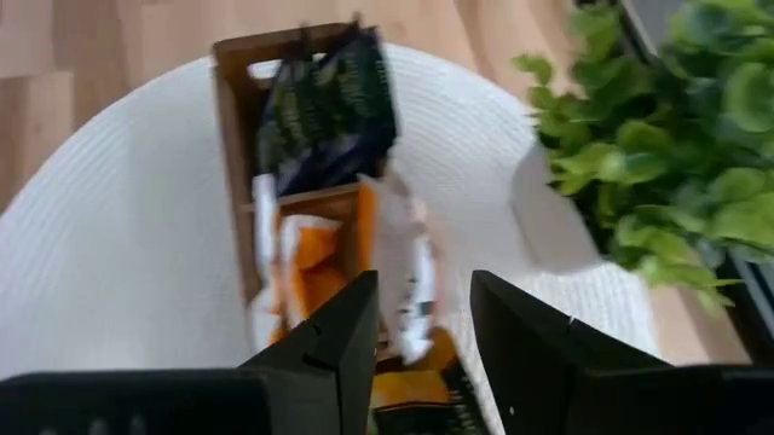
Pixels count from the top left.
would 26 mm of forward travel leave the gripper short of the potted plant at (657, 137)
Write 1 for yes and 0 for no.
0
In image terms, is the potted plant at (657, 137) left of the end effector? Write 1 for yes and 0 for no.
0
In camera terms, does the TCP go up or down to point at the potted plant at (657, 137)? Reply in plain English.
The answer is up.
